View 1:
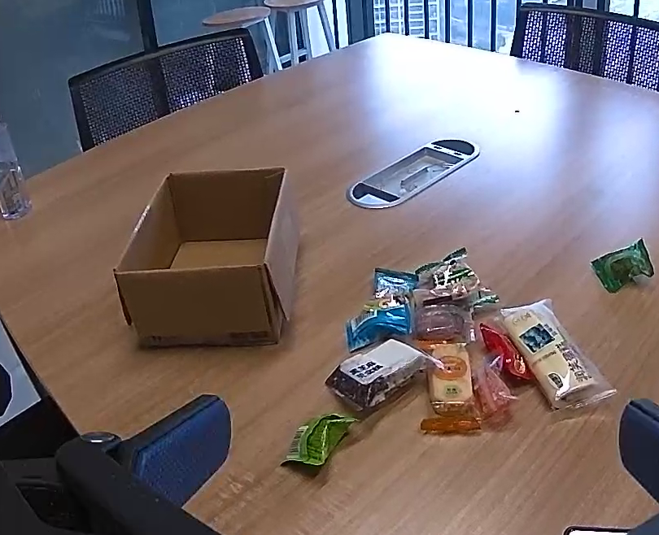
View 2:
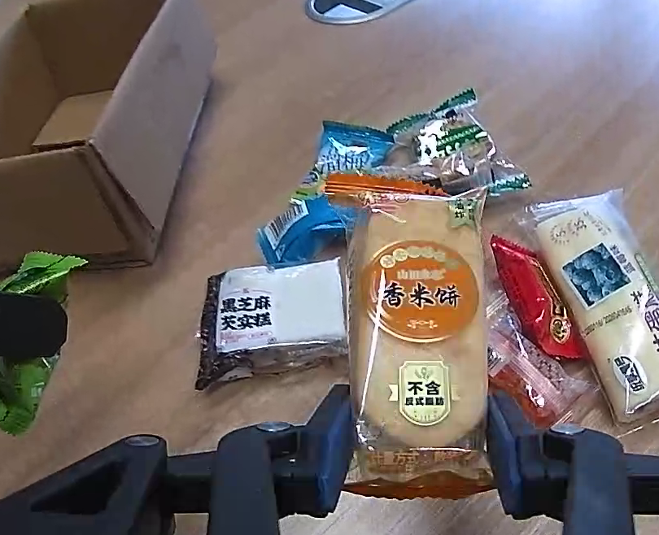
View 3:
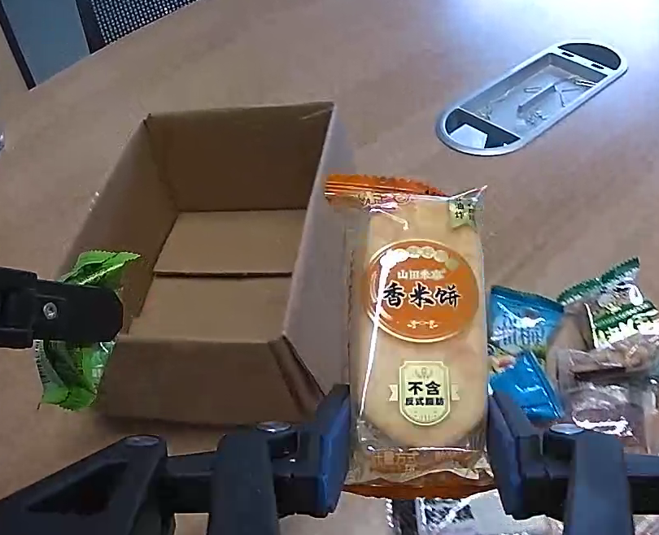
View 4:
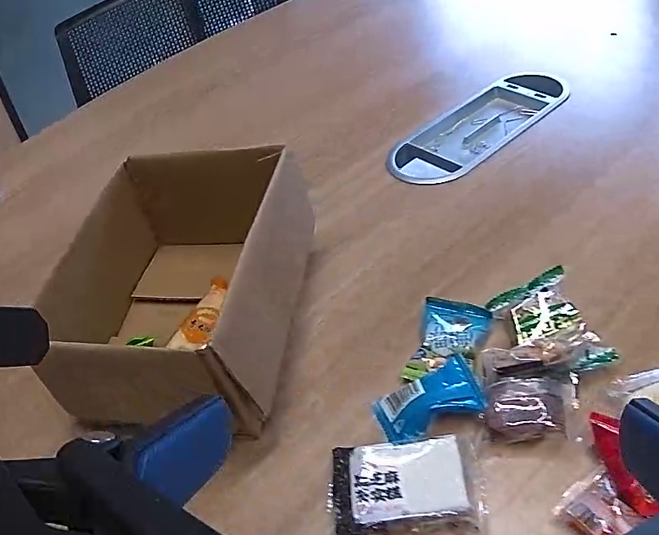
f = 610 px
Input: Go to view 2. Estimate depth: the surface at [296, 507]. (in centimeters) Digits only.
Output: 9.4
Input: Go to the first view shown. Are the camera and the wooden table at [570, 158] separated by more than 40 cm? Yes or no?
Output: yes
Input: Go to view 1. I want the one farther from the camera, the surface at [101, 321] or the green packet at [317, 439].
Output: surface at [101, 321]
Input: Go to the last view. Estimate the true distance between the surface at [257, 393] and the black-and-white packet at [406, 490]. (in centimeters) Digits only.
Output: 10.7
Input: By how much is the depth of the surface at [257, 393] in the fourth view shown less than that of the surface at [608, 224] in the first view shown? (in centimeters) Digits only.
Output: 34.4
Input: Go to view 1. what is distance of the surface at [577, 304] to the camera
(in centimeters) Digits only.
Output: 59.5
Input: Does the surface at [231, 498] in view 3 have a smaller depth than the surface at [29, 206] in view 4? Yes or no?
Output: yes
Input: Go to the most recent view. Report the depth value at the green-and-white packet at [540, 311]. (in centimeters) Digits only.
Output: 38.4
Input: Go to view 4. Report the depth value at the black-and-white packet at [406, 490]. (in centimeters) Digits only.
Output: 31.6
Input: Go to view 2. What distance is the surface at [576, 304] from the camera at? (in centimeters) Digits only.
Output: 27.1
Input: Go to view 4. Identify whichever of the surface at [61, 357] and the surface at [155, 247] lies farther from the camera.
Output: surface at [155, 247]
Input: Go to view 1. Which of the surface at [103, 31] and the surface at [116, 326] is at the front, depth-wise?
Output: surface at [116, 326]
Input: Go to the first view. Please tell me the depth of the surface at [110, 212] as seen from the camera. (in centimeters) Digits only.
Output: 87.7
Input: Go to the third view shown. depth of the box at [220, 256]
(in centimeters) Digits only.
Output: 45.3
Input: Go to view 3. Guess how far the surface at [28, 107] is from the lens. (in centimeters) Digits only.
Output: 74.3
